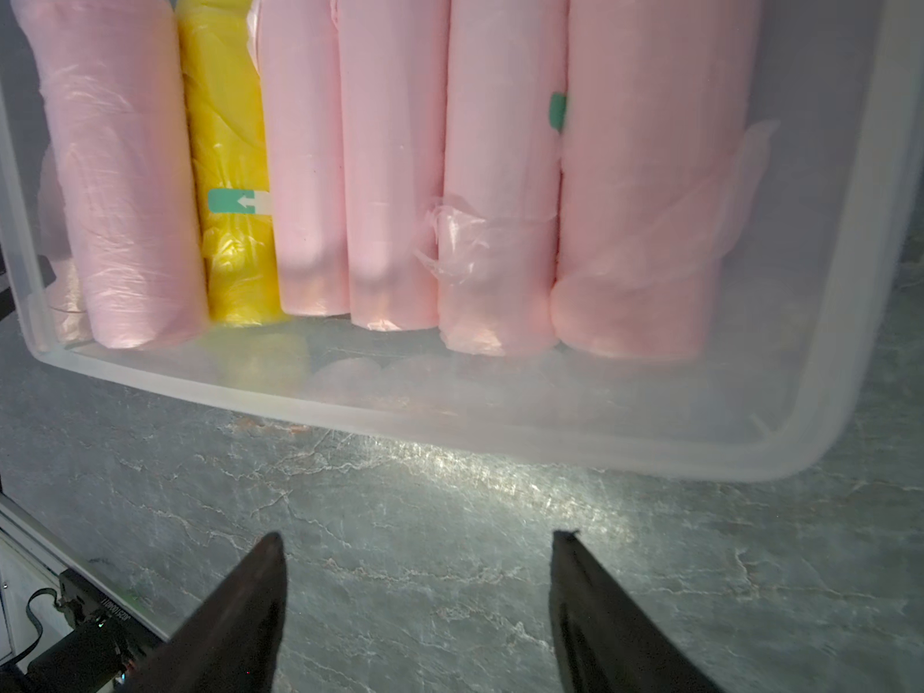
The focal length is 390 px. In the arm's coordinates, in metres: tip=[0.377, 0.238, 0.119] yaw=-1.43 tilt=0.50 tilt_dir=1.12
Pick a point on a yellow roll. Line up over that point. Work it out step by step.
Yellow roll: pixel (220, 75)
Going straight down, the gripper lands at: (505, 411)
Gap right in the picture: about -0.116 m
Gap up in the picture: about 0.139 m
Picture right, in the arm's axes = (cos(yaw), sin(yaw)) = (cos(-1.43), sin(-1.43)) = (0.140, -0.990)
Picture up, in the arm's axes = (-sin(yaw), cos(yaw)) = (0.990, 0.140)
Move = gap right * picture right + gap up * picture up = -0.116 * (0.140, -0.990) + 0.139 * (0.990, 0.140) = (0.121, 0.134) m
Goal = tip + move = (0.377, 0.238) + (0.121, 0.134) = (0.498, 0.372) m
Distance to move = sqrt(0.121^2 + 0.134^2) = 0.181 m
Lined up already (within 0.02 m)? 0.181 >= 0.02, so no
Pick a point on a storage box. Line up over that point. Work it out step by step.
Storage box: pixel (817, 299)
Going straight down, the gripper lands at: (505, 411)
Gap right in the picture: about 0.106 m
Gap up in the picture: about 0.056 m
Picture right, in the arm's axes = (cos(yaw), sin(yaw)) = (cos(-1.43), sin(-1.43)) = (0.140, -0.990)
Picture up, in the arm's axes = (-sin(yaw), cos(yaw)) = (0.990, 0.140)
Move = gap right * picture right + gap up * picture up = 0.106 * (0.140, -0.990) + 0.056 * (0.990, 0.140) = (0.070, -0.097) m
Goal = tip + move = (0.377, 0.238) + (0.070, -0.097) = (0.447, 0.141) m
Distance to move = sqrt(0.070^2 + (-0.097)^2) = 0.120 m
Lined up already (within 0.02 m)? 0.120 >= 0.02, so no
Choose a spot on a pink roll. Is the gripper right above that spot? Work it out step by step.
Pink roll: pixel (105, 44)
Going straight down, the gripper lands at: (505, 411)
Gap right in the picture: about -0.134 m
Gap up in the picture: about 0.139 m
Picture right, in the arm's axes = (cos(yaw), sin(yaw)) = (cos(-1.43), sin(-1.43)) = (0.140, -0.990)
Picture up, in the arm's axes = (-sin(yaw), cos(yaw)) = (0.990, 0.140)
Move = gap right * picture right + gap up * picture up = -0.134 * (0.140, -0.990) + 0.139 * (0.990, 0.140) = (0.119, 0.152) m
Goal = tip + move = (0.377, 0.238) + (0.119, 0.152) = (0.496, 0.390) m
Distance to move = sqrt(0.119^2 + 0.152^2) = 0.193 m
Lined up (within 0.02 m)? 0.193 >= 0.02, so no
